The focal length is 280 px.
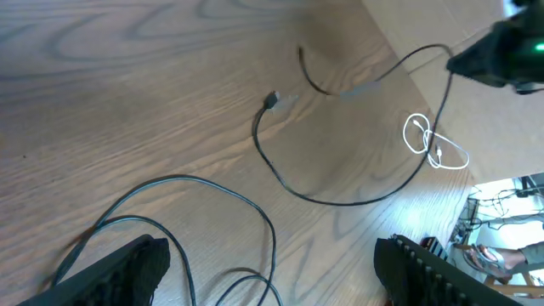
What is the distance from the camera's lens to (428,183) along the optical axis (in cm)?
70.7

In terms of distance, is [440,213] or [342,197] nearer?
[342,197]

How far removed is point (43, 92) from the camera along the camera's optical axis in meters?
0.33

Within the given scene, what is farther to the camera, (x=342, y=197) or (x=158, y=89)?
(x=342, y=197)

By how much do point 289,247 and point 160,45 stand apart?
380 millimetres

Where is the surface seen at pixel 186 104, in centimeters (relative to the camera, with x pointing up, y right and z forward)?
(7.5, -13.5, 42.5)

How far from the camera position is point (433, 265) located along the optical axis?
0.07m

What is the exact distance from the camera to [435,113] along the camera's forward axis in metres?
0.83

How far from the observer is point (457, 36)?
70.8cm

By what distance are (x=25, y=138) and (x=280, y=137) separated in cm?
35.1

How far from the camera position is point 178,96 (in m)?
0.42

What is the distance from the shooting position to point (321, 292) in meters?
0.45

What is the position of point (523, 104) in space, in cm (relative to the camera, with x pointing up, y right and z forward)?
(12.2, 62.0, 68.0)

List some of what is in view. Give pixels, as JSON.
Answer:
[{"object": "small white cable", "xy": [425, 136]}]

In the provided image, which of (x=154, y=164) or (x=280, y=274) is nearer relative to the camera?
(x=154, y=164)

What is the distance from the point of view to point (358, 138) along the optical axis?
613 mm

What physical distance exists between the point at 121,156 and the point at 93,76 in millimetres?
118

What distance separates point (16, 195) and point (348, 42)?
28.19 inches
